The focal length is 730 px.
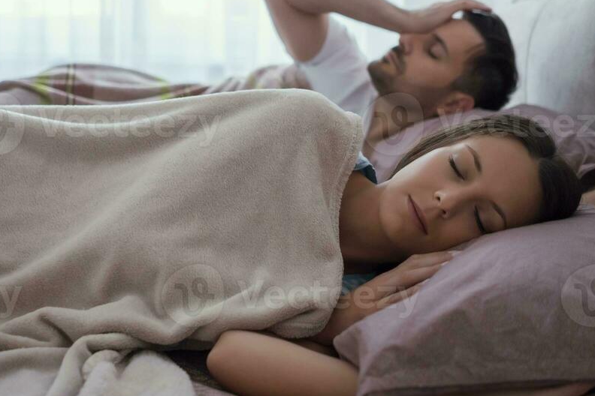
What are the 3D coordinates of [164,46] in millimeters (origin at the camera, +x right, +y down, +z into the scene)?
(-550, -624, 2953)

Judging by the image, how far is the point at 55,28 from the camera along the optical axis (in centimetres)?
282

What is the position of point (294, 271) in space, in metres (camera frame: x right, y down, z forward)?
(-0.01, 0.10, 1.03)

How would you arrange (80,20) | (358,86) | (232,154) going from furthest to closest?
(80,20)
(358,86)
(232,154)

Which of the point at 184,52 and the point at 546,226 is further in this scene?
the point at 184,52

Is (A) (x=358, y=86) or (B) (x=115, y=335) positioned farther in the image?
(A) (x=358, y=86)

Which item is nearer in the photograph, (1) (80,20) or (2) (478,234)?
(2) (478,234)

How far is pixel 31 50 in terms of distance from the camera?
110 inches

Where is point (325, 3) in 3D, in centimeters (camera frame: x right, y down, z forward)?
(8, -55, 205)

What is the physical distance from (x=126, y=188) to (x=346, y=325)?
372 millimetres

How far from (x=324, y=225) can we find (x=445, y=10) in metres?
1.10

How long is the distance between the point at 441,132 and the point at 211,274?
516 millimetres

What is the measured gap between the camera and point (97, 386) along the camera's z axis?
0.78 m

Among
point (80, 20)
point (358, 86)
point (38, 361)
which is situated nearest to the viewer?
point (38, 361)

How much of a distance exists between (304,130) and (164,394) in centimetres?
46

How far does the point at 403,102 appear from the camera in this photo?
6.52 feet

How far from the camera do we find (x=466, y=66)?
6.25 feet

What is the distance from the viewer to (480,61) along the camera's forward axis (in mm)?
1897

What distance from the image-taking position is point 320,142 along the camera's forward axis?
3.67ft

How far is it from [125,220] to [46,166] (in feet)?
0.61

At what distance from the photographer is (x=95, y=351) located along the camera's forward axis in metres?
0.91

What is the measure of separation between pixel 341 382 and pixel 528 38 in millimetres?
1416

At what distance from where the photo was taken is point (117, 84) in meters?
2.10
